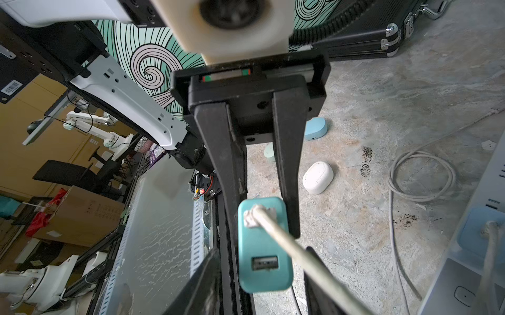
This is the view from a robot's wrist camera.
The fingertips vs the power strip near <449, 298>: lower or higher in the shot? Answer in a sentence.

The fingertips are higher in the shot.

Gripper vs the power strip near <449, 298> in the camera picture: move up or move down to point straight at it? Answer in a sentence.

To face the power strip near <449, 298> head-on, the arm should shift in its camera frame down.

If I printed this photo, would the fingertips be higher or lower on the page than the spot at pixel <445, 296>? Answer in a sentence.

The fingertips are higher in the photo.

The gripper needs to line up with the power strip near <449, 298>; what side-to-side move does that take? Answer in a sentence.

Measured left/right from the fingertips, the power strip near <449, 298> sits 7.3 inches right.

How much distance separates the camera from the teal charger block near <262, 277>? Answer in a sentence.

The distance between the lens and the teal charger block near <262, 277> is 3.2 inches.

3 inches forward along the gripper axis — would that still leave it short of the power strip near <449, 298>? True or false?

False.

